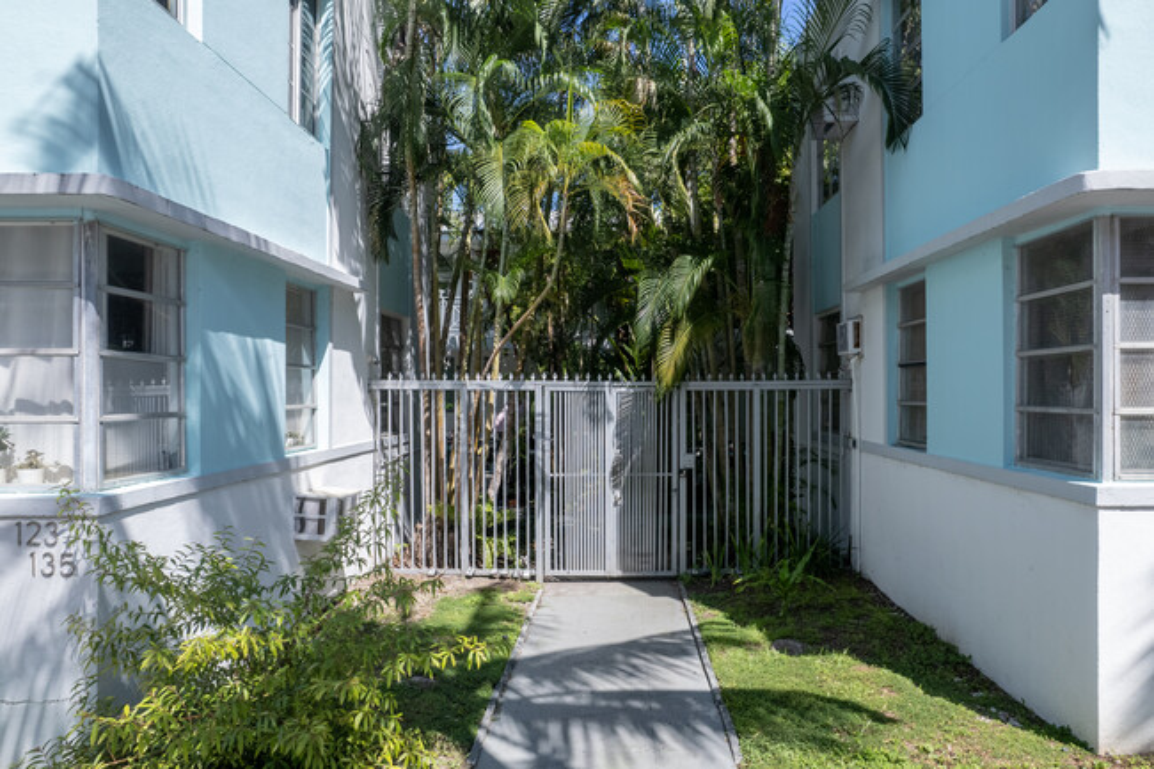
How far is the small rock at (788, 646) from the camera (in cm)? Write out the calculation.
Edges: (771, 643), (805, 651)
Real size ≈ 27.8 cm
Apparent size = √((805 - 771)² + (651 - 643)²) = 35 px
Focal length ≈ 750 px
Distance from the camera = focal length × real size / apparent size = 750 × 27.8 / 35 = 595.7 cm
